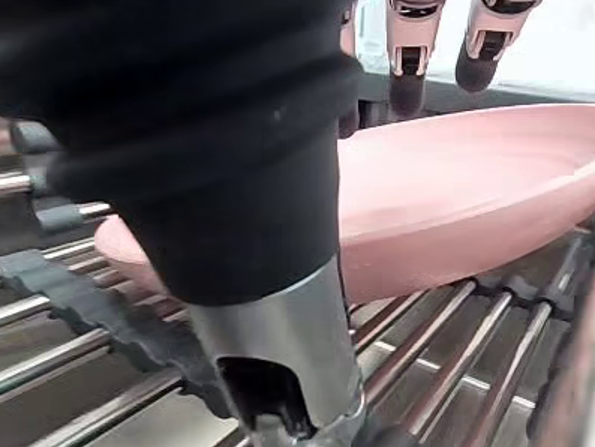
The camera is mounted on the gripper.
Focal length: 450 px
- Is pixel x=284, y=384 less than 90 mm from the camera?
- yes
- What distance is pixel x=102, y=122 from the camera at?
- 48 mm
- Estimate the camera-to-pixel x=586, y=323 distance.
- 64 mm
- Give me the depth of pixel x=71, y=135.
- 50 mm
